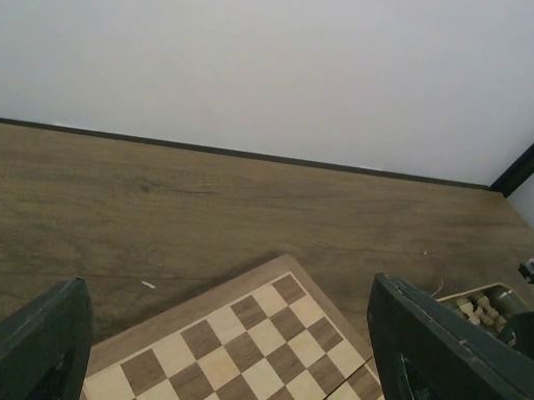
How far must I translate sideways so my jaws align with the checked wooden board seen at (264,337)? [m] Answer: 0.035 m right.
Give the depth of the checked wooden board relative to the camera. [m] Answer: 0.406 m.
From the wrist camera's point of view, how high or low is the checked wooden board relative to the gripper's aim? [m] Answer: 0.265 m down.
